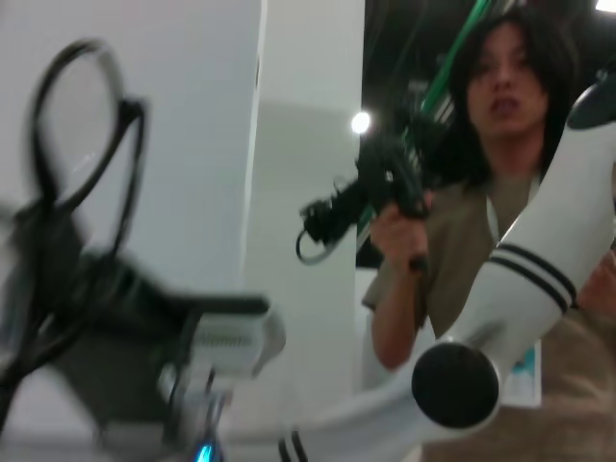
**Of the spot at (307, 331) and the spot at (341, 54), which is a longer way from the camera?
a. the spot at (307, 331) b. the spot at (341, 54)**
b. the spot at (341, 54)

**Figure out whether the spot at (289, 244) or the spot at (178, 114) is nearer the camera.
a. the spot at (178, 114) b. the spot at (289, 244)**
a. the spot at (178, 114)

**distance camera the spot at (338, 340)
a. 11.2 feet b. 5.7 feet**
b. 5.7 feet

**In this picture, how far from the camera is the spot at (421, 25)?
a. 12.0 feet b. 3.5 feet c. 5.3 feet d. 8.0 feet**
a. 12.0 feet

